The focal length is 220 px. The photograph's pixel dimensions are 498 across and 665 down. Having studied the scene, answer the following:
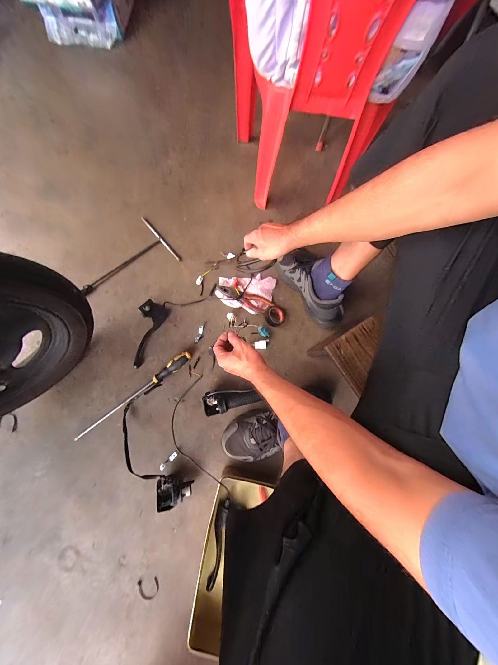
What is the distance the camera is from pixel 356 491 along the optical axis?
0.205 meters

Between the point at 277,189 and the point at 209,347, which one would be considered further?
the point at 277,189

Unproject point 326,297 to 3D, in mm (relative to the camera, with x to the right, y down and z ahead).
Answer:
(197, -89, 559)

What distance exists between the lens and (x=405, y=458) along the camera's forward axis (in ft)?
0.736

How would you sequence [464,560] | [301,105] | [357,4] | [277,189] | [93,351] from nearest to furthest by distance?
[464,560]
[357,4]
[301,105]
[93,351]
[277,189]

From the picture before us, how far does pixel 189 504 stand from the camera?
20.88 inches

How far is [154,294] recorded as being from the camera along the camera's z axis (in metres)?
0.645

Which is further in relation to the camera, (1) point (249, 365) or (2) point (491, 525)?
(1) point (249, 365)

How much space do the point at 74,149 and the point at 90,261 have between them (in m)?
0.474

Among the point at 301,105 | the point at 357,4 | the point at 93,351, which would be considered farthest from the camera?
the point at 93,351

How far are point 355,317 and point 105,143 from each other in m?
1.064

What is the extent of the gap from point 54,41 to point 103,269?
1178mm

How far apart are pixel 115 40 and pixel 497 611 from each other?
70.74 inches

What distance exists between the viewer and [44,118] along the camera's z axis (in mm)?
826

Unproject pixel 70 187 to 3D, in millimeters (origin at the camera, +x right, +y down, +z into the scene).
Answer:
(-609, -495, 745)

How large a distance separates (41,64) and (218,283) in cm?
132.8

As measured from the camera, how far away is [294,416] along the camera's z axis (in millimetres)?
301

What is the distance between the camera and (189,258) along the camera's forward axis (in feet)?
2.245

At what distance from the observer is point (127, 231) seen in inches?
28.25

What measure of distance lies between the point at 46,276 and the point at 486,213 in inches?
25.81

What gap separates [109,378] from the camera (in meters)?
0.586

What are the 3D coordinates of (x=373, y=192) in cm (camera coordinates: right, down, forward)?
(16.1, -18.1, 28.3)

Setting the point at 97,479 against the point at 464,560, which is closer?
the point at 464,560
